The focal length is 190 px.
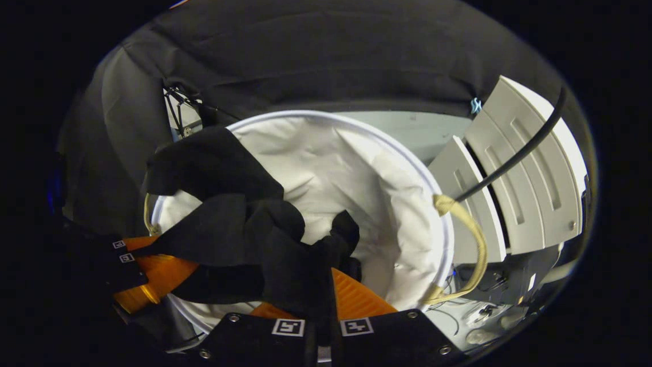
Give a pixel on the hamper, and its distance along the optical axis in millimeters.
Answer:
(319,117), 267 millimeters

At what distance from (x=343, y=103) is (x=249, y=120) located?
2.381 ft

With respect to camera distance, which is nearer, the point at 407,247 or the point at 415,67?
the point at 407,247

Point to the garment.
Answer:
(215,170)

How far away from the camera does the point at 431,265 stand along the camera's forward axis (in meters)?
0.165

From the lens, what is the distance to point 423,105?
88.1cm

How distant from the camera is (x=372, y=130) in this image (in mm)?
247

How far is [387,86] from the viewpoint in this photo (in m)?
0.790

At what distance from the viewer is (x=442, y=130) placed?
2.859 ft

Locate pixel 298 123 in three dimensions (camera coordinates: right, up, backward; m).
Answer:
(-0.044, 0.112, -0.284)

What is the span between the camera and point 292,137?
1.008ft

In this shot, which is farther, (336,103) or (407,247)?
(336,103)

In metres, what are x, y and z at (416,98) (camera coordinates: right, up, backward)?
(0.516, 0.550, -0.846)

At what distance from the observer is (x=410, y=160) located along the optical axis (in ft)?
0.729

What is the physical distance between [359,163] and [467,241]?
485 millimetres

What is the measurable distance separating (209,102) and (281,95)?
356 mm

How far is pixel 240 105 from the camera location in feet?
2.438

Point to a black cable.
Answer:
[520,154]

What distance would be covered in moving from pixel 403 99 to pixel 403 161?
86.6cm

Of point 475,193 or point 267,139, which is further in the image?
point 475,193
